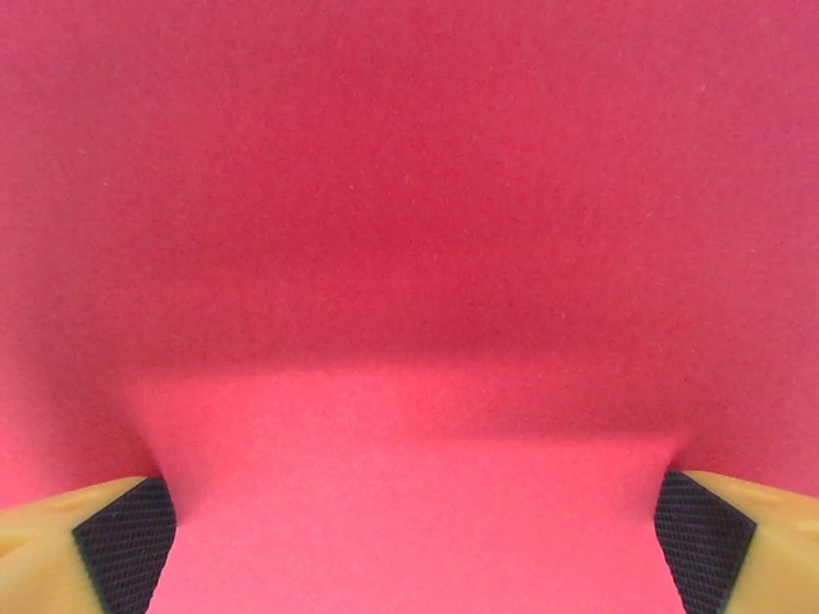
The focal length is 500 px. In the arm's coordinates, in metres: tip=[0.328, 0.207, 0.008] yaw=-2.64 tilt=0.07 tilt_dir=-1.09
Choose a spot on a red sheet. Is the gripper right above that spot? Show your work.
Red sheet: pixel (405, 275)
Where the gripper would land: (411, 498)
Gap right in the image ≈ -0.001 m
Gap up in the image ≈ 0.044 m
Image right, in the arm's axes = (cos(yaw), sin(yaw)) = (cos(-2.64), sin(-2.64)) = (-0.877, -0.481)
Image up, in the arm's axes = (-sin(yaw), cos(yaw)) = (0.481, -0.877)
Move = gap right * image right + gap up * image up = -0.001 * (-0.877, -0.481) + 0.044 * (0.481, -0.877) = (0.022, -0.038) m
New position = tip + move = (0.328, 0.207) + (0.022, -0.038) = (0.350, 0.169) m
Length of the move = sqrt(0.022^2 + (-0.038)^2) = 0.044 m
Lined up (within 0.02 m)? 0.044 >= 0.02, so no
